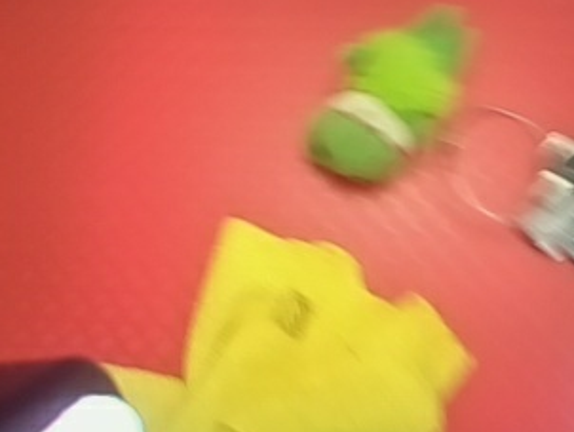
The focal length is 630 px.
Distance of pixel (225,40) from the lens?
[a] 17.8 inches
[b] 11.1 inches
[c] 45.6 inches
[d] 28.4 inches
[b]
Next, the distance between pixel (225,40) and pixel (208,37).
0.3 inches.
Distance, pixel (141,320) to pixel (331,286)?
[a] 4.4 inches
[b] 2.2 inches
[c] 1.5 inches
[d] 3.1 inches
[d]
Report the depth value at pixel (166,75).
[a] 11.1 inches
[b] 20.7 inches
[a]
